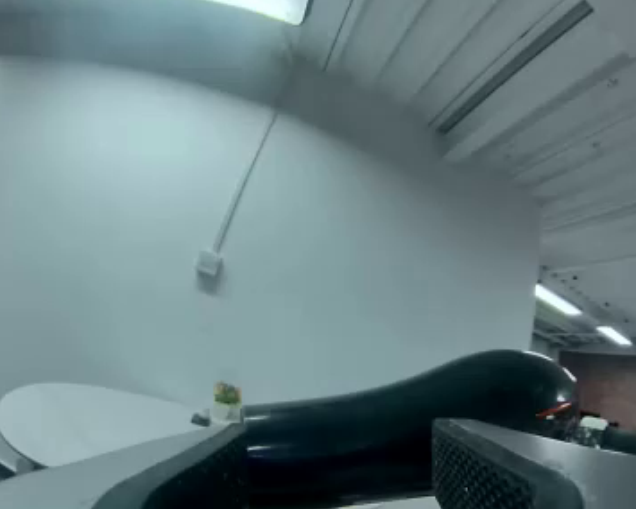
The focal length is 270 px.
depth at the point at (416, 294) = 1.28 meters
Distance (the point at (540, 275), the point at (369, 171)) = 2.27 meters
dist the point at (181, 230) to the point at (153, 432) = 0.78 meters
